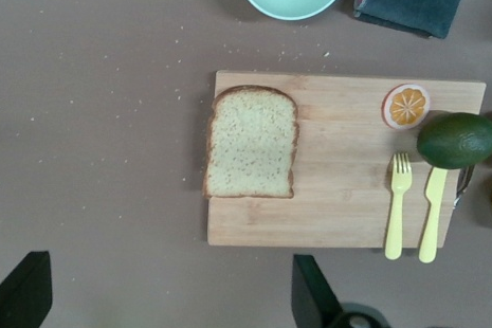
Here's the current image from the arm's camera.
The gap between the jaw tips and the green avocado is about 0.414 meters.
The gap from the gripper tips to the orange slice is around 0.426 meters.
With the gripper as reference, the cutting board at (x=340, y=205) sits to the right.
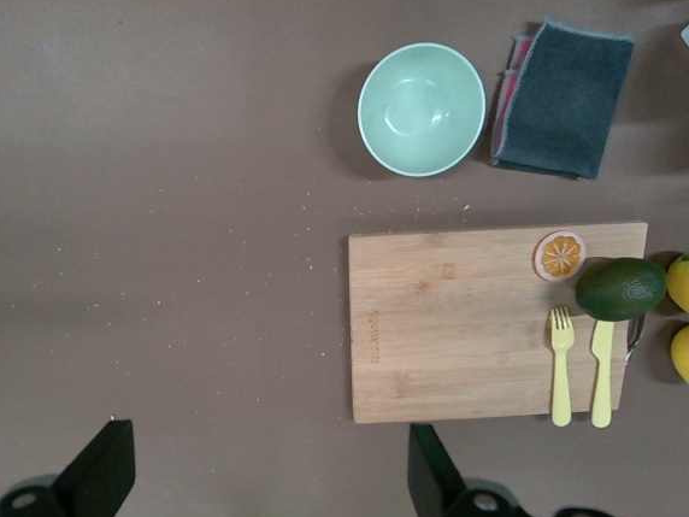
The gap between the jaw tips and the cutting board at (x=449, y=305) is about 0.406 meters.
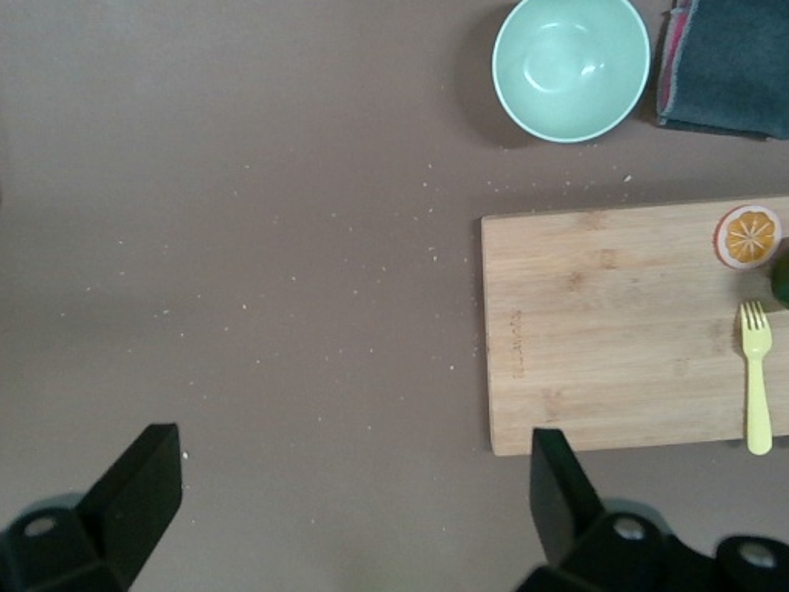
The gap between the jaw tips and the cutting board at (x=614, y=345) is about 0.438 meters.
